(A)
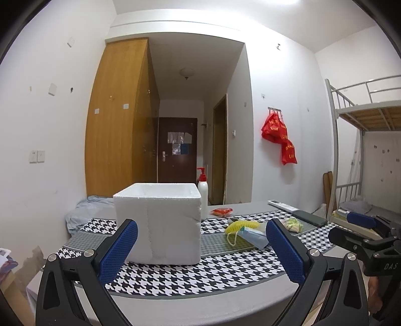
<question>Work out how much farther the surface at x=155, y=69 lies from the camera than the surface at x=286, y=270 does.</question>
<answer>215.1 cm</answer>
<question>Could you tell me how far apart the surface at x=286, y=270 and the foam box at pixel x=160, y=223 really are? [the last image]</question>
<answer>25.4 cm</answer>
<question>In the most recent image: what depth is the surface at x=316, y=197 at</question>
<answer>186.9 cm</answer>
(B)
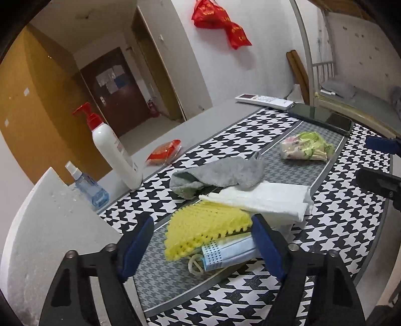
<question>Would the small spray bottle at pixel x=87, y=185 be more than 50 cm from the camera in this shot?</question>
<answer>no</answer>
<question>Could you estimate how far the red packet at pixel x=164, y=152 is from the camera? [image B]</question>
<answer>31.9 cm</answer>
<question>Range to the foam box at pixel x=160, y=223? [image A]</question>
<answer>28.5 cm</answer>
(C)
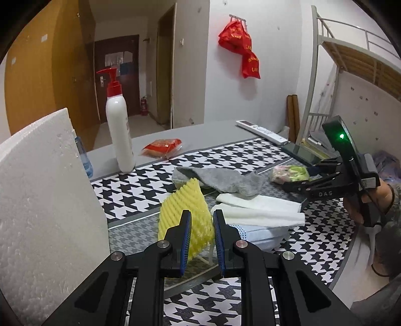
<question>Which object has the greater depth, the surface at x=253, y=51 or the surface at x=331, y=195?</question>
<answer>the surface at x=253, y=51</answer>
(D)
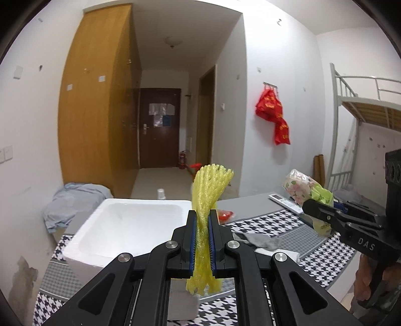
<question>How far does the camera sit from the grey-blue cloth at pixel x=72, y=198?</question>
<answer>95.6 cm</answer>
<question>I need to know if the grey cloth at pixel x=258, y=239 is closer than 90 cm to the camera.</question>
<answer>yes</answer>
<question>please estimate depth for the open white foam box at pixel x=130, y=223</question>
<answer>27.8 cm</answer>
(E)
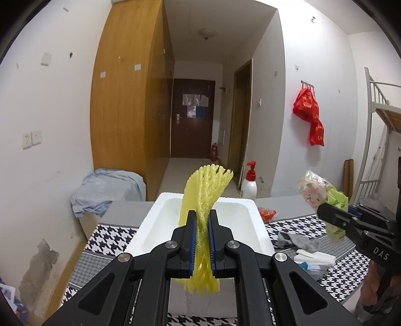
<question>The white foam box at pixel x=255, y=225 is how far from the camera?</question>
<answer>21.3 cm</answer>
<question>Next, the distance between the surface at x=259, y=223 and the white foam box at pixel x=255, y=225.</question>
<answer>1.0 cm</answer>
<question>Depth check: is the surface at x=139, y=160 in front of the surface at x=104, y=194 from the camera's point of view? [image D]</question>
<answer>no</answer>
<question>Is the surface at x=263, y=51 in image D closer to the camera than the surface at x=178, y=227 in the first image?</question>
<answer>no</answer>
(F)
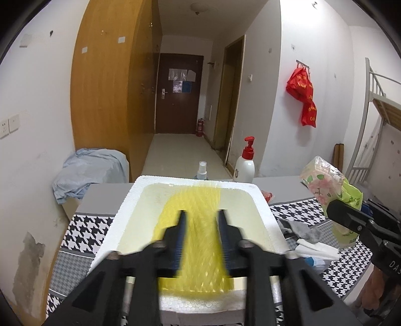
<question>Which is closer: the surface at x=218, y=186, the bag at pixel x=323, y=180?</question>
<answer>the bag at pixel x=323, y=180</answer>
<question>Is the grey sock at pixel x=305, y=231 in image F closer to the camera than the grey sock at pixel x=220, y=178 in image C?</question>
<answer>no</answer>
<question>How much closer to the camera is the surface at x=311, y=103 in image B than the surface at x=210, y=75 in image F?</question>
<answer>203.6 cm</answer>
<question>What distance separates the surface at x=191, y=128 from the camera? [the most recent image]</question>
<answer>381.8 cm</answer>
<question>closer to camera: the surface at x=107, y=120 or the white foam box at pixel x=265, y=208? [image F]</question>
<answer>the white foam box at pixel x=265, y=208</answer>
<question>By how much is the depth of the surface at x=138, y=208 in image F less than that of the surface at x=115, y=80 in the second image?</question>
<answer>244.1 cm</answer>
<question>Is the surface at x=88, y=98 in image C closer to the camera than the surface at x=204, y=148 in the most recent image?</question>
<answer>yes</answer>
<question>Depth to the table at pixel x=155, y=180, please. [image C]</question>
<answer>26.6 cm</answer>
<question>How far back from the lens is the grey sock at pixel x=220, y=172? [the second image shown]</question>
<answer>22.8 cm</answer>
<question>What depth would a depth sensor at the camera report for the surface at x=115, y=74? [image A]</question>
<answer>129.7 cm</answer>
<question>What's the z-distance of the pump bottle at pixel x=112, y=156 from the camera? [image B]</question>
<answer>24.1 cm</answer>
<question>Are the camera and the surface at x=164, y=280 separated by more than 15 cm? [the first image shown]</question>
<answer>yes</answer>
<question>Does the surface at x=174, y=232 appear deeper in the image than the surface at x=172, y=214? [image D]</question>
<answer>no</answer>
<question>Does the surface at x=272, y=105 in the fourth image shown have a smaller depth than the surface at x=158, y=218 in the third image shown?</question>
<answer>no</answer>
